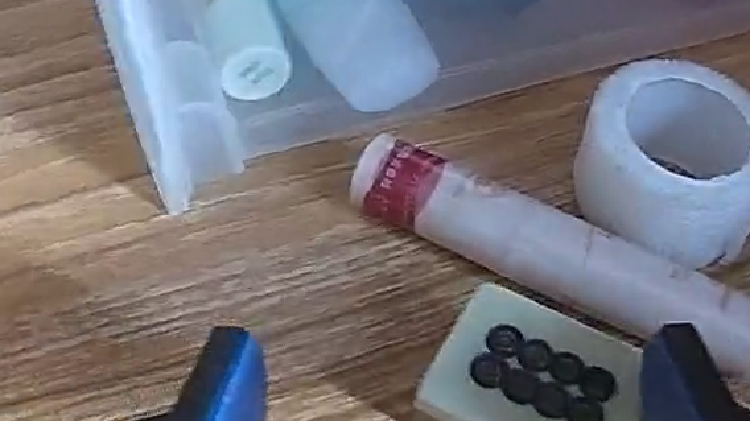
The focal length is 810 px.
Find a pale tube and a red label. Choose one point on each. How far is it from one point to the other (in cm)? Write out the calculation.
Pale tube: pixel (552, 254), depth ≈ 14.3 cm
Red label: pixel (404, 182), depth ≈ 15.0 cm
Gap across the image ≈ 2.9 cm
Depth gap = 15.0 - 14.3 = 0.7 cm
Distance = √(gap across the image² + depth gap²) = √(2.9² + 0.7²) = 3.0 cm
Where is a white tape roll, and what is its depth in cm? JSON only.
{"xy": [684, 182], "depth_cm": 14.0}
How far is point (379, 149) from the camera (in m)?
0.154
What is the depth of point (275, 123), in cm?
15.8
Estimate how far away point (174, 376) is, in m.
0.135
